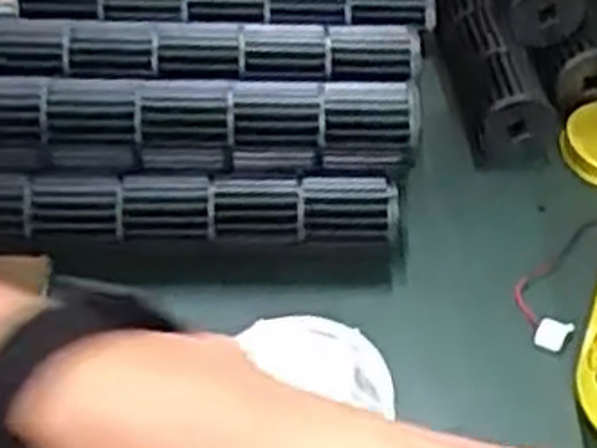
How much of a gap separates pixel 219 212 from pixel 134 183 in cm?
4.5

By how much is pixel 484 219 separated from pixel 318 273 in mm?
100

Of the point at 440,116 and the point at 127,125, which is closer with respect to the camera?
the point at 127,125

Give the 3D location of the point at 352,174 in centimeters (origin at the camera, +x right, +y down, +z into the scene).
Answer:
(2.8, -2.5, 58.7)

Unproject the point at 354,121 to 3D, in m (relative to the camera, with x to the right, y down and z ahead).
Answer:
(0.028, -0.051, 0.580)

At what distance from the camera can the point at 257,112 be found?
0.579m

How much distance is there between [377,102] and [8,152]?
185mm

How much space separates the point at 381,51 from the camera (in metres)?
0.619

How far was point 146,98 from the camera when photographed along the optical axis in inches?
22.84

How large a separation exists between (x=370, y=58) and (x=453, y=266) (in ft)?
0.393

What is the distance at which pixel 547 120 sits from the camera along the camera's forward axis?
67.7 centimetres

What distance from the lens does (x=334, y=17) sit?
63.6 centimetres

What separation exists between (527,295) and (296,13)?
202 millimetres

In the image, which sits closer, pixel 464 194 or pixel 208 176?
pixel 208 176

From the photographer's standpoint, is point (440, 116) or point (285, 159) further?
point (440, 116)

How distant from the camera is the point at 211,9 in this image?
2.095 ft

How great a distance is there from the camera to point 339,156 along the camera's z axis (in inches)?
22.99

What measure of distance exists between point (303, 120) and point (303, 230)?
0.188ft

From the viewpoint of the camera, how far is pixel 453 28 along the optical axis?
718mm

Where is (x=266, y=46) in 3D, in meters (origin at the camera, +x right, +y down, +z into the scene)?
(-0.017, -0.095, 0.619)

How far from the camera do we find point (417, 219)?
623 mm
